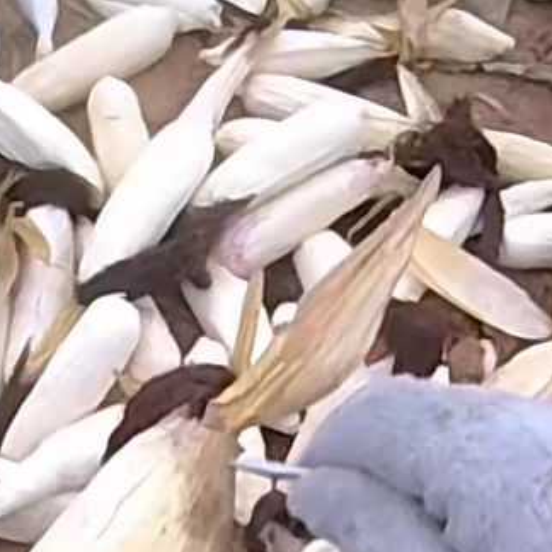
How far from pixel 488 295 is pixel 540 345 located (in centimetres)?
7.2

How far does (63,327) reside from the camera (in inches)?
34.55

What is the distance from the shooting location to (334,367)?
332 mm

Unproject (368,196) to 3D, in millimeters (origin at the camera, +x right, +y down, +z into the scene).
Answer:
(88, -75, 1004)

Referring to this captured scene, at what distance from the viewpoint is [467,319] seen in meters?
0.978

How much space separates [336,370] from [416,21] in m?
0.892

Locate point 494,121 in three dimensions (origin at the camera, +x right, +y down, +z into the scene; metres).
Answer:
(0.235, -0.166, 1.146)

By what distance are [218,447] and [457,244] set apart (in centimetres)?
70.9

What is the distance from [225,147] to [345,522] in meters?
0.733

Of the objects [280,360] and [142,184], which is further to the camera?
[142,184]

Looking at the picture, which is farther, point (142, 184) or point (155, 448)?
point (142, 184)

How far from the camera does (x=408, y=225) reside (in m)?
0.363

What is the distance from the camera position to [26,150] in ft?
3.234

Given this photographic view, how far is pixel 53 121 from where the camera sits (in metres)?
1.008

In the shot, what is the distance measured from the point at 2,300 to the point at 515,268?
0.482 m

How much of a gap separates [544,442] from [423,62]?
36.87 inches

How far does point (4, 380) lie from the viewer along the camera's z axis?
883 mm

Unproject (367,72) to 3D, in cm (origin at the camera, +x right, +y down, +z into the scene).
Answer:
(9.9, -22.3, 115.7)

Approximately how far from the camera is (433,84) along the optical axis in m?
1.167

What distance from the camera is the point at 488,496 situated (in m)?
0.270
